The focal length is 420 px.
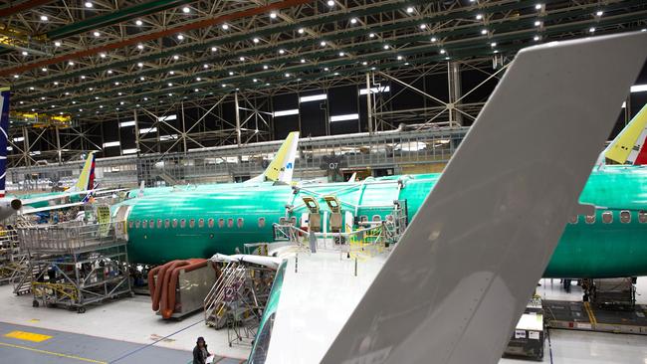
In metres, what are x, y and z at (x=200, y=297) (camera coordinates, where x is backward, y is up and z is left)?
(-17.72, -4.86, 5.15)

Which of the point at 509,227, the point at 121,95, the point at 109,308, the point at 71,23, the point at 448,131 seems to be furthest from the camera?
the point at 121,95

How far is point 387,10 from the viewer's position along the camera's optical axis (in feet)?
75.9

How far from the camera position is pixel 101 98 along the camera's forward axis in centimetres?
4816

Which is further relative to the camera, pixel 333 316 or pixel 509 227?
pixel 333 316

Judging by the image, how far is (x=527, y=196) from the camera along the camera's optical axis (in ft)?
9.84

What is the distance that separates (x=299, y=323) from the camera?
600 cm

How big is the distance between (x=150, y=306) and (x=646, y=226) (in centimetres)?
1876

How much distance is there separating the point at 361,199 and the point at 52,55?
24536mm

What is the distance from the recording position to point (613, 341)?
41.3ft

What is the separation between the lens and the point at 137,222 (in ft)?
66.5

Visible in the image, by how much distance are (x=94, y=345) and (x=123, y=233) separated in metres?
7.08

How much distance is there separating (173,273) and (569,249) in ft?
45.2

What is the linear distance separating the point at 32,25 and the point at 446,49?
2805 centimetres

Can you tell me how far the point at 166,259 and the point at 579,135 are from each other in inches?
782

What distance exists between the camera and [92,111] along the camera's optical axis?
5425 centimetres

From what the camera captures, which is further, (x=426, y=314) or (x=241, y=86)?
(x=241, y=86)

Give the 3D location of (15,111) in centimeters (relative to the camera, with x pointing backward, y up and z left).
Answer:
(-5047, 838, 3677)

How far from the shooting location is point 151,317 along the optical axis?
17.4 m

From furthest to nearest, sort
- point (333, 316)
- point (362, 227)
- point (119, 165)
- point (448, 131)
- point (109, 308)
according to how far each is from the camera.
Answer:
point (119, 165)
point (448, 131)
point (109, 308)
point (362, 227)
point (333, 316)

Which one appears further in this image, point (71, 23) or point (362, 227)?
point (71, 23)

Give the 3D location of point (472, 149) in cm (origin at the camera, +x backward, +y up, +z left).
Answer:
(-295, 23, -104)

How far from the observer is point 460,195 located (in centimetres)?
303
